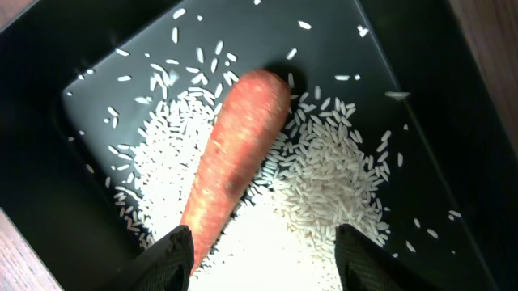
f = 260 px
- gripper pushed 0.014 metres where it points... still short of the carrot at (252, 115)? True or false?
- true
- gripper pushed 0.11 metres where it points... still short of the black tray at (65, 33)? True or false?
- false
- Horizontal alignment with the black tray requires moving which way, left or right?
- For alignment with the black tray, the direction of travel is left.
- Does the robot need to move its hand up or down, as its camera sees things, to point at the carrot?
- In the camera picture, the jaws need to travel toward the carrot by going up.
- teleop check: sideways distance from claw to the carrot?
- Relative to the jaws, the side-to-side position of the carrot is 0.002 metres left.
- For the black tray, give the up-or-down offset from the gripper's boresight in the wrist image.
- The vertical component of the black tray's offset from the gripper axis, in the wrist image, is 0.066 metres up.
